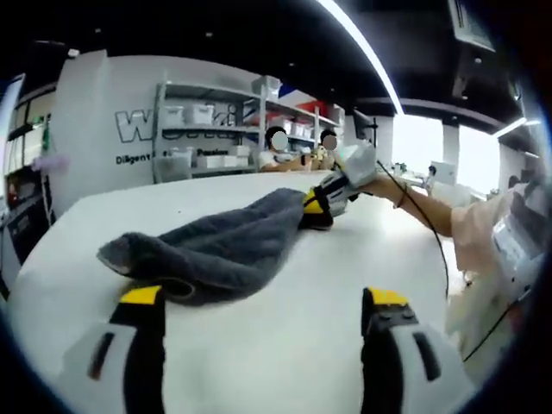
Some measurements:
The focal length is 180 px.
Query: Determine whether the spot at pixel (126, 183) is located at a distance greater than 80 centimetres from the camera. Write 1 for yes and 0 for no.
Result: 1
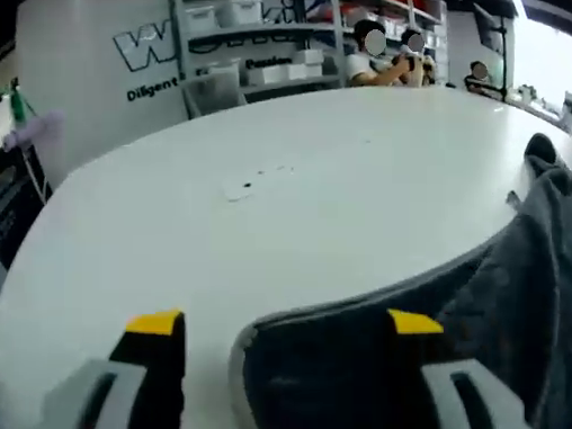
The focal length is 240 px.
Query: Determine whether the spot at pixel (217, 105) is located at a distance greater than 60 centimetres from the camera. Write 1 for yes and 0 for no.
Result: 1
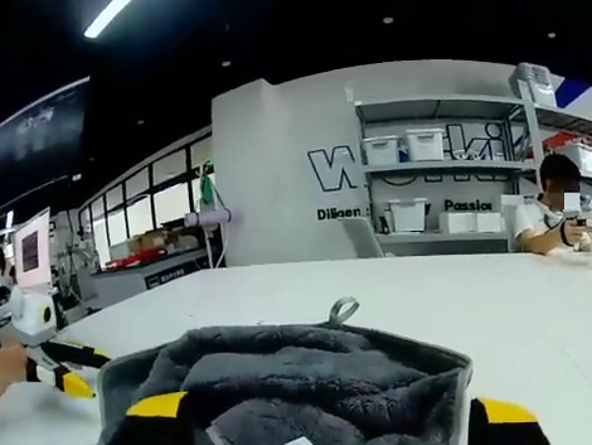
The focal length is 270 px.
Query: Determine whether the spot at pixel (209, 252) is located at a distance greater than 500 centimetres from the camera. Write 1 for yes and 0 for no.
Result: 0
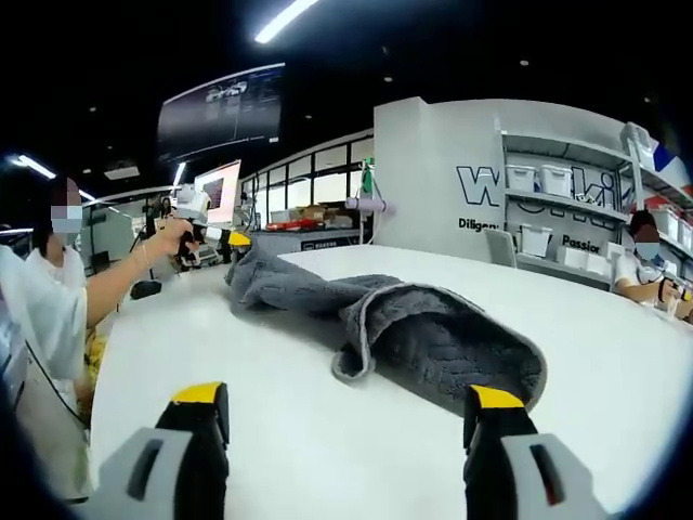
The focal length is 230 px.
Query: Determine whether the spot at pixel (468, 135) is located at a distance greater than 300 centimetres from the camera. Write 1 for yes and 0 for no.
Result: 0
